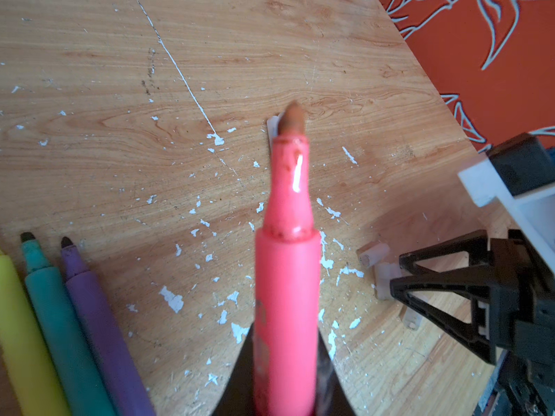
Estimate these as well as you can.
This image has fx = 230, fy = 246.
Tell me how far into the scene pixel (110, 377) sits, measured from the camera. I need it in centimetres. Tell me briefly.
The distance between the lens and pixel (110, 377) is 13.5cm.
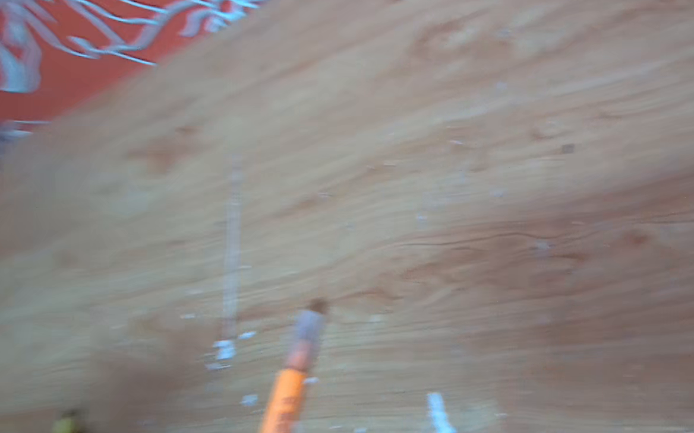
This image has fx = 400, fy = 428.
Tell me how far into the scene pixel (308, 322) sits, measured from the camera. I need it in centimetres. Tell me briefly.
The distance between the lens and pixel (308, 322) is 26.4cm.
